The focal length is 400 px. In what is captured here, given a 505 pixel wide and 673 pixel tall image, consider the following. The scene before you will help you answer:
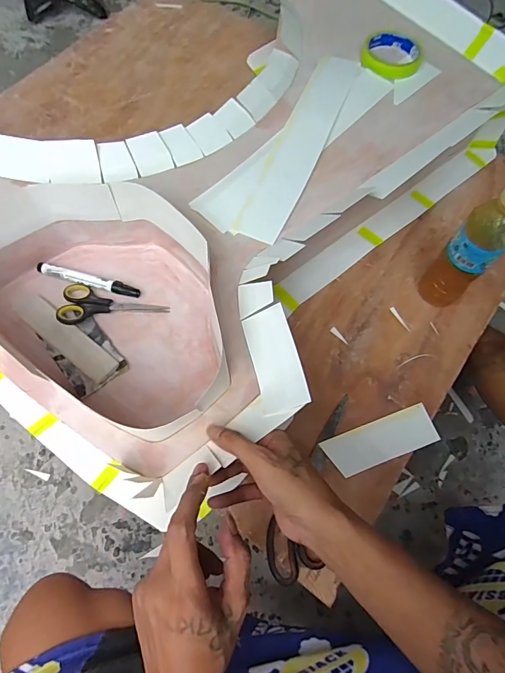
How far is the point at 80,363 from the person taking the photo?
496 millimetres

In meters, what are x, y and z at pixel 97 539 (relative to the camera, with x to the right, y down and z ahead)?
(-0.268, 0.351, 0.691)

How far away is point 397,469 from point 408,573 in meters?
0.233

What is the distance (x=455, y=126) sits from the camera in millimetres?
565

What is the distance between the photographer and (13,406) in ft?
1.751

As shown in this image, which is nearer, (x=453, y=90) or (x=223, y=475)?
(x=223, y=475)

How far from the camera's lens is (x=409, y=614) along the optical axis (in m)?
0.303

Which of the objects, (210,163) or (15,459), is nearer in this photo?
(210,163)

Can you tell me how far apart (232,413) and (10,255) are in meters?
0.365

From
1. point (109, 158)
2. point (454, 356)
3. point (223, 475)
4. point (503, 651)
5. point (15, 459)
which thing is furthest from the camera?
point (15, 459)

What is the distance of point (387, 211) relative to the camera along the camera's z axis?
673 millimetres

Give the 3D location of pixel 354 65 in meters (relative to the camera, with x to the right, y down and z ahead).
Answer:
(0.155, -0.411, 0.606)

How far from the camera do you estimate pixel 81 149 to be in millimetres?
508

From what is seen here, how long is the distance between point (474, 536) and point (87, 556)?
1.961ft

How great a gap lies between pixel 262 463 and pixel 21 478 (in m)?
0.595

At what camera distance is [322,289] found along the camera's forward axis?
61.9 cm

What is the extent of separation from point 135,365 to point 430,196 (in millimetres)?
568

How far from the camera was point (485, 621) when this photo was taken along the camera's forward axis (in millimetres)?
295

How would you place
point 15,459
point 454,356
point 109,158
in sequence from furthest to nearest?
1. point 15,459
2. point 454,356
3. point 109,158

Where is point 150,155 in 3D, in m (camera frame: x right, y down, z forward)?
(-0.134, -0.237, 0.524)

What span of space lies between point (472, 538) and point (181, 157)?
1.979 ft

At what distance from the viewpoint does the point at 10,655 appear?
410mm

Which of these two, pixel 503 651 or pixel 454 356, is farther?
pixel 454 356
